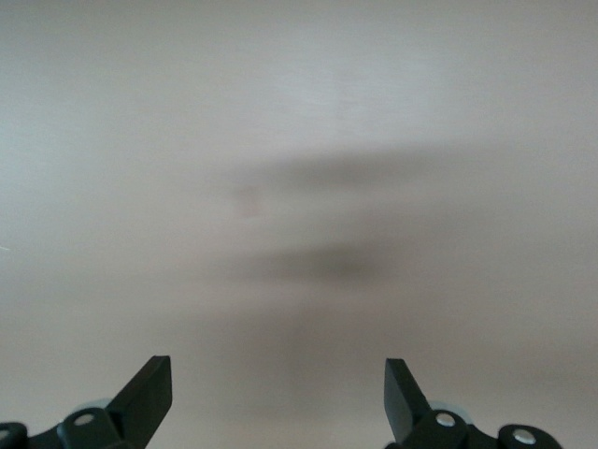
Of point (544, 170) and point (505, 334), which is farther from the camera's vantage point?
point (505, 334)

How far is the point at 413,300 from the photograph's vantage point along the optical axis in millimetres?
355

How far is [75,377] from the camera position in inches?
16.95

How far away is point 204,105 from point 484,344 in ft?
1.165

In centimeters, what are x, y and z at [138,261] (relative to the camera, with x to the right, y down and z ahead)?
(-17.2, 3.5, 38.0)

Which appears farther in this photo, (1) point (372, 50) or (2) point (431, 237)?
(2) point (431, 237)

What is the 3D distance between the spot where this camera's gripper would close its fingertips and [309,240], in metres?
0.194

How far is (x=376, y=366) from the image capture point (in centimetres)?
37.9

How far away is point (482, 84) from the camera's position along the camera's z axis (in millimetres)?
297

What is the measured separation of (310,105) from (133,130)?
0.171m

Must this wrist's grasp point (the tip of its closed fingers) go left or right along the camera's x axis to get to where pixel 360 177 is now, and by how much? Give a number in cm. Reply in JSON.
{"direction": "right", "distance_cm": 6.3}

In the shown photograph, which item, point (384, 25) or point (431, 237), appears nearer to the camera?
point (384, 25)

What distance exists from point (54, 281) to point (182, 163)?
0.208 m

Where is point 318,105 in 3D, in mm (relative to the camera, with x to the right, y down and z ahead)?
(14, -108, 317)

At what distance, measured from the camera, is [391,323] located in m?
0.364

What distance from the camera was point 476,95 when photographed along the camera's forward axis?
0.300 metres

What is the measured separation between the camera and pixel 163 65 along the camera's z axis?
0.323 meters

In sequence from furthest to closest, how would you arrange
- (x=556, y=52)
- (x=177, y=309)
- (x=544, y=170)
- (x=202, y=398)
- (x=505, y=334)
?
(x=202, y=398), (x=177, y=309), (x=505, y=334), (x=544, y=170), (x=556, y=52)

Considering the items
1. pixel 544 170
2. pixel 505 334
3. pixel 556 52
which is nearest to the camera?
pixel 556 52

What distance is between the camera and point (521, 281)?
33.7 cm

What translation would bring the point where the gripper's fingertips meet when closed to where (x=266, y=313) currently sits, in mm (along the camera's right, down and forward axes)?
(-26, 27, 214)

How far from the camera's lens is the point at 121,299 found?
394 mm

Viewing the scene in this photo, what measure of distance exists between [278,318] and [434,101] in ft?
0.831

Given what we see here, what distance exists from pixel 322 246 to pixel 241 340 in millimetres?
140

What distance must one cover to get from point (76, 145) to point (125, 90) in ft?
0.254

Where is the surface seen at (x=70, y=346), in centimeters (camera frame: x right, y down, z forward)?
(-27.0, 13.8, 41.9)

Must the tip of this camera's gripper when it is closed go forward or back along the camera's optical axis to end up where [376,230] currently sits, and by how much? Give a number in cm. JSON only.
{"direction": "forward", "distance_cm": 17.6}
